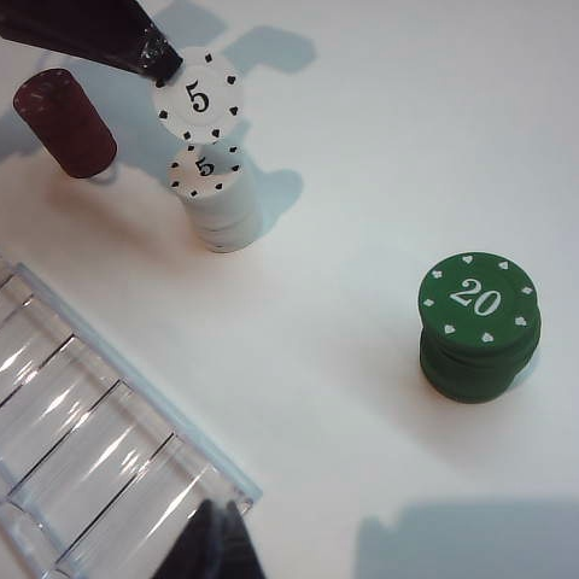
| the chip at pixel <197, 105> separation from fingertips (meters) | 0.19 |
